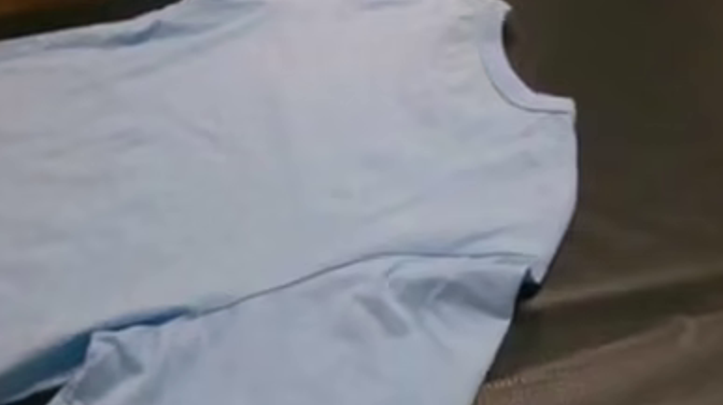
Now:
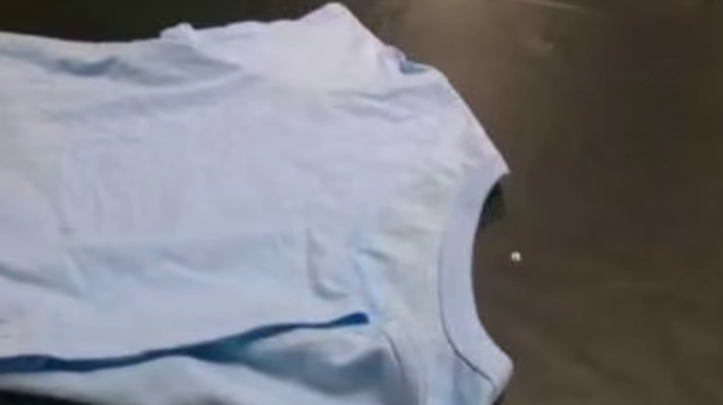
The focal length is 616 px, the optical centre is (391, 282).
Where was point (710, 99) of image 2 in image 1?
out of view
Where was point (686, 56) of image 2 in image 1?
out of view
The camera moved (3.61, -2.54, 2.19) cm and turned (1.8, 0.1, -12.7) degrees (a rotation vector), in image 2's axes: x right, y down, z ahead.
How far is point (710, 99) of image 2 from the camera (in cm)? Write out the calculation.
Same point in image 1: out of view, so can't triangulate
Depth by eye ≈ 46.2 cm
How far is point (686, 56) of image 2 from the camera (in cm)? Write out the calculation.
Same point in image 1: out of view, so can't triangulate
Depth by eye ≈ 51.3 cm
